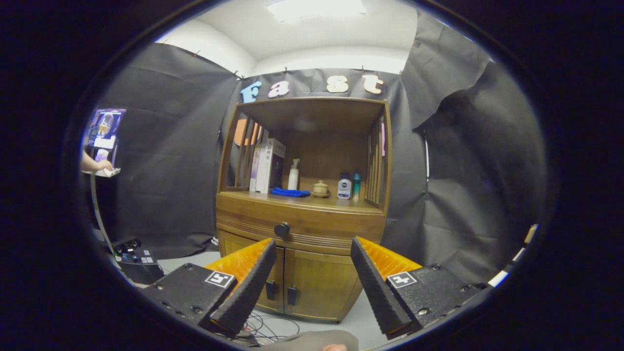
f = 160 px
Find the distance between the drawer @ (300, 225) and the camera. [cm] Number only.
41.7
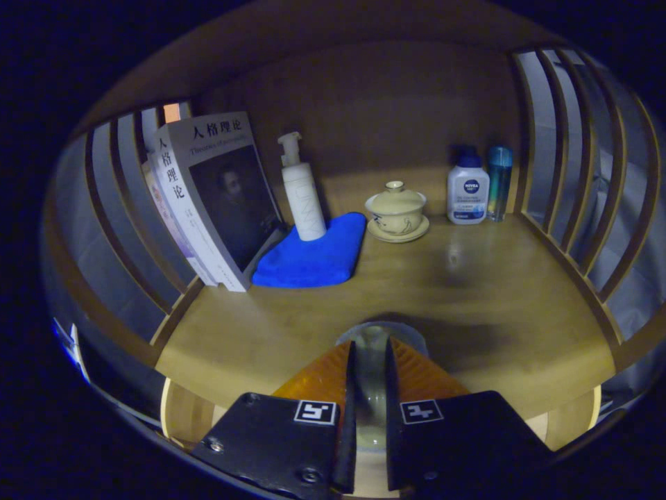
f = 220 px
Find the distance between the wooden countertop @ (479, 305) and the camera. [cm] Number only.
17.8
